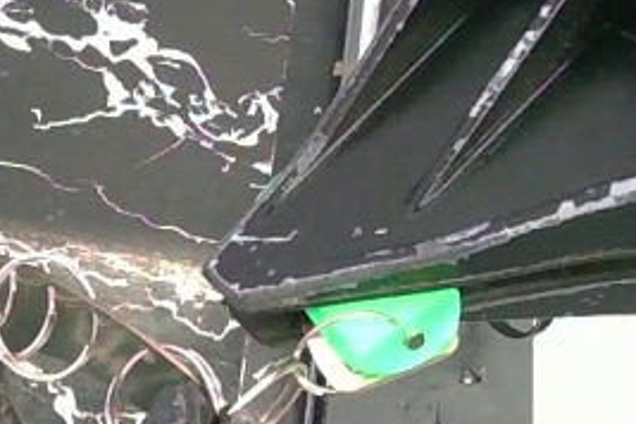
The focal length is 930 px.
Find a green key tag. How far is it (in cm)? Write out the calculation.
Position in the image: (372, 341)
Endpoints: (311, 352), (457, 331)
Apparent span = sqrt((457 - 311)**2 + (352 - 331)**2) = 148 px
Real span ~ 2.4 cm
Distance = focal length * real span / apparent span = 930 * 2.4 / 148 = 15.1 cm
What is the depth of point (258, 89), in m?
0.50
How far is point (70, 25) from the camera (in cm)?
46.9
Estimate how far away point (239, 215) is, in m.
0.47
